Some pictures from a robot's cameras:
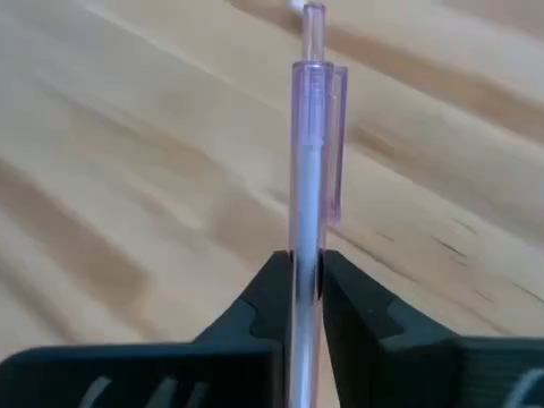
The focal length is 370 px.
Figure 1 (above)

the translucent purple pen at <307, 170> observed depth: 0.105 meters.
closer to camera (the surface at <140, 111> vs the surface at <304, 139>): The surface at <304, 139>.
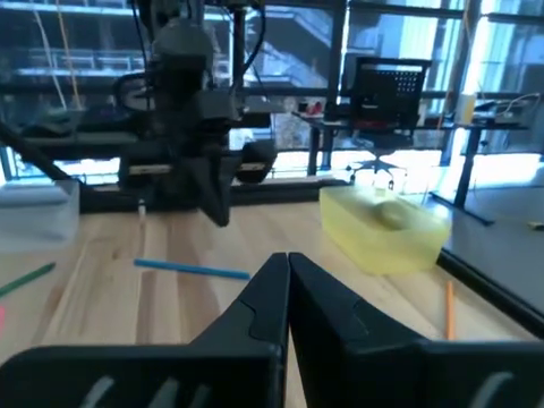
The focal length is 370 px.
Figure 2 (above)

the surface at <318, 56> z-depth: 3.487 meters.
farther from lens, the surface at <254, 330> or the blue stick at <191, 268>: The blue stick at <191, 268>.
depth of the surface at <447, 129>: 2.872 meters.
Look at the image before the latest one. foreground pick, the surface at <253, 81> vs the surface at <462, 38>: The surface at <462, 38>.
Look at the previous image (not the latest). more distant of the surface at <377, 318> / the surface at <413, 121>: The surface at <413, 121>.
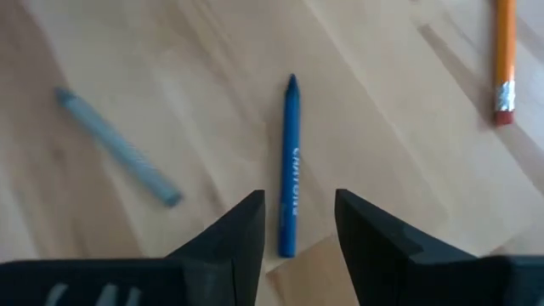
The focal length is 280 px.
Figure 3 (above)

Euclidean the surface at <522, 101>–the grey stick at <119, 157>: 0.208 meters.
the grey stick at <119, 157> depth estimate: 0.138 meters.
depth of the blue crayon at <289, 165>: 0.133 meters.
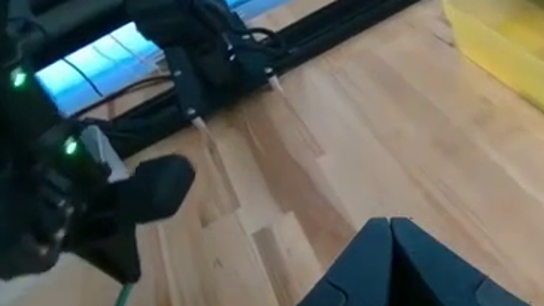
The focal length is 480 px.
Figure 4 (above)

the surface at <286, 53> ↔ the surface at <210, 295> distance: 0.337 meters.
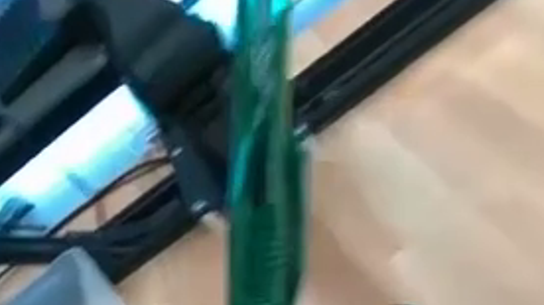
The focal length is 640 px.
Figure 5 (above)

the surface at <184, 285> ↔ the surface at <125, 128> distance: 0.345 meters.
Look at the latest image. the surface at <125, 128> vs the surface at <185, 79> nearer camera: The surface at <185, 79>.
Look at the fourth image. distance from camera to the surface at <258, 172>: 0.526 meters.
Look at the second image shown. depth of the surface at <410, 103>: 2.455 meters.
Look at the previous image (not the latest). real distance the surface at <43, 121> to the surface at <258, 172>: 0.243 meters.
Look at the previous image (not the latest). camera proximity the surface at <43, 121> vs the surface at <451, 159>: The surface at <43, 121>.
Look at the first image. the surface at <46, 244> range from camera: 0.281 meters.
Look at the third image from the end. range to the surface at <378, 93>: 0.143 meters.
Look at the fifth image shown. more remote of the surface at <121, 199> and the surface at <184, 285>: The surface at <121, 199>.
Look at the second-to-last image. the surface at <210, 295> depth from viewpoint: 0.439 meters.
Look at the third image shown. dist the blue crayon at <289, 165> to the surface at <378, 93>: 0.060 meters.
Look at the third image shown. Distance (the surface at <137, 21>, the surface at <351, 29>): 0.119 meters.
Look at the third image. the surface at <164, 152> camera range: 0.138 meters.
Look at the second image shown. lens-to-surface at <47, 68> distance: 3.060 meters.
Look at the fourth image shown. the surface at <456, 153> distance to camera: 0.432 meters.
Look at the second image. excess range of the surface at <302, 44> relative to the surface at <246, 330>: 3.360 meters.
